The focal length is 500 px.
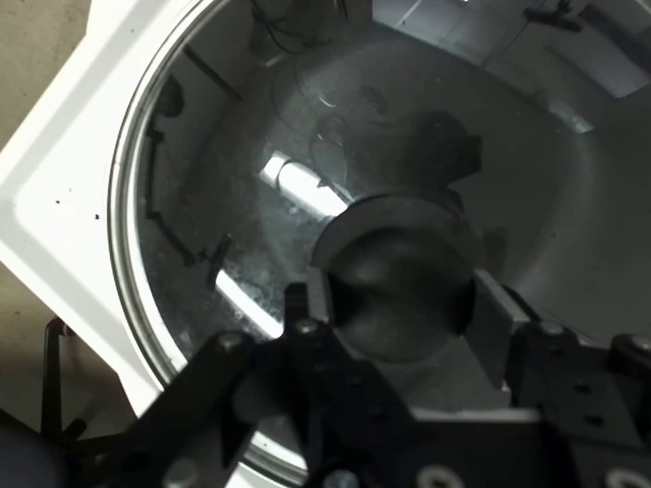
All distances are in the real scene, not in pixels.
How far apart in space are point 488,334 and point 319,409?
7.3 centimetres

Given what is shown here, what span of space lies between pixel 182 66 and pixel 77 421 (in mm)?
1377

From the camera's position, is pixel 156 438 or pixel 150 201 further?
pixel 150 201

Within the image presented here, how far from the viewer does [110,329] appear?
1.195 feet

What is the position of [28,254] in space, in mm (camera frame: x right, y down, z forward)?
(-216, 8, 353)

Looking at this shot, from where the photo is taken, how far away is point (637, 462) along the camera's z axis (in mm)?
78

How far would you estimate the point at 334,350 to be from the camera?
0.380 feet

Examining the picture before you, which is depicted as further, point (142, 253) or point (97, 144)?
point (97, 144)

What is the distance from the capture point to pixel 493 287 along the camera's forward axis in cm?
15.5

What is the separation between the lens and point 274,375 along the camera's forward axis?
116 millimetres

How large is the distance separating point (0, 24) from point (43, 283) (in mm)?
1004

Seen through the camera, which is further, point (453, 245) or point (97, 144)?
point (97, 144)

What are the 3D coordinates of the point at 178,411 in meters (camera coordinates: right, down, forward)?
(-0.028, 0.032, 0.093)

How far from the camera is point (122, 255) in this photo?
0.735 ft

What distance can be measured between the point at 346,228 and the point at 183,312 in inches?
4.17

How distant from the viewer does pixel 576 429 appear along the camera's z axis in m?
0.087

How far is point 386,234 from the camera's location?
16.2 centimetres

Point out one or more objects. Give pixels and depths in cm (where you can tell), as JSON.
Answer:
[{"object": "dark round knob", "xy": [400, 297], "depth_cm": 15.8}, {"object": "lid", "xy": [545, 176]}]
